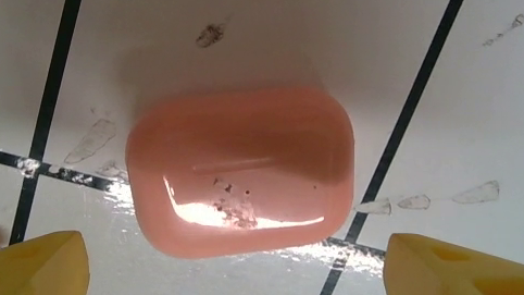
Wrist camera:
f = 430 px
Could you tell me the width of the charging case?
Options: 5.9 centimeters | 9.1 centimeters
5.9 centimeters
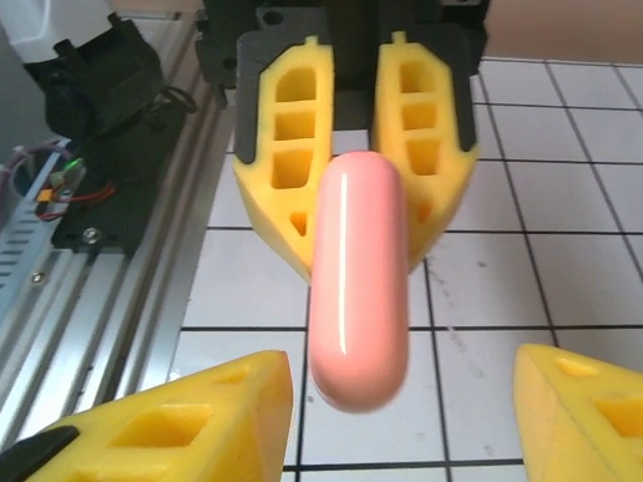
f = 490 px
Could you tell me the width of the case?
2.0 centimeters
